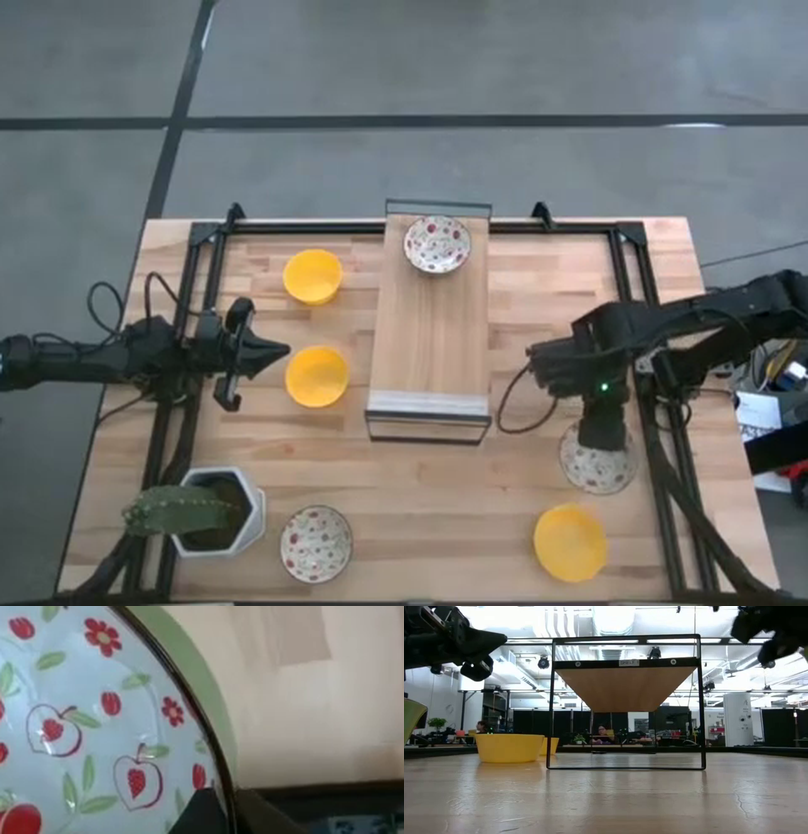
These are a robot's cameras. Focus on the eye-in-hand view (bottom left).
Prompt: What's the range from the camera to the patterned mini bowl near column 16, row 737? No need to be exact.
Response: 14cm

Prompt: Could you figure out which of the surface at column 395, row 659 and the surface at column 56, row 770 is farther away?
Response: The surface at column 395, row 659

Prompt: is the surface at column 250, row 706 nearer to camera compared to the surface at column 362, row 612
(yes/no)
Response: No

Prompt: Compared to the surface at column 35, row 696, how much farther from the lens is the surface at column 272, row 705? No need to be exact.
Response: 13cm

Prompt: What's the camera depth reading for the surface at column 389, row 667? No need to be exact.
Response: 24cm

